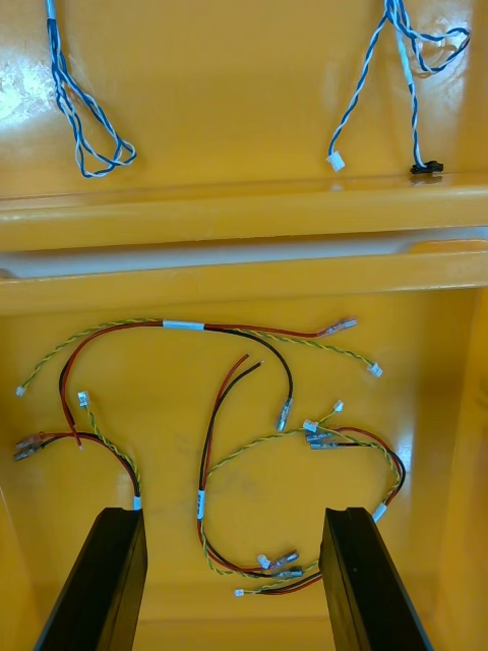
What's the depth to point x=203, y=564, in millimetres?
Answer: 286
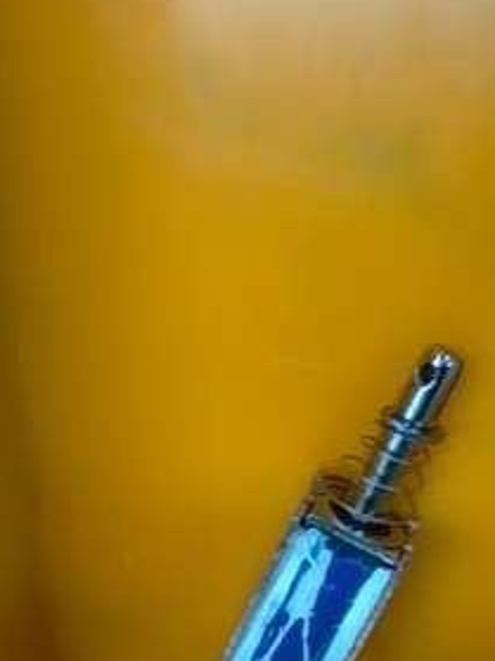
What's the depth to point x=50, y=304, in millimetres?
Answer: 129
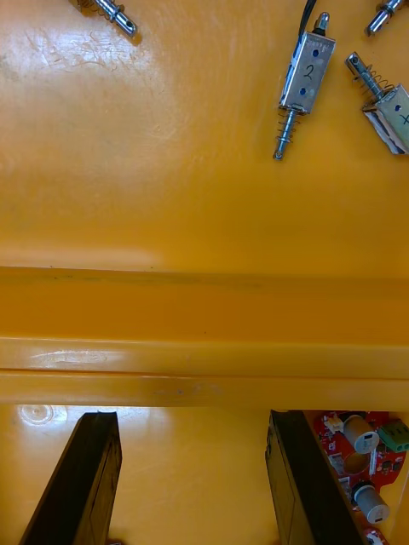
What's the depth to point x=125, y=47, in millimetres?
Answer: 153
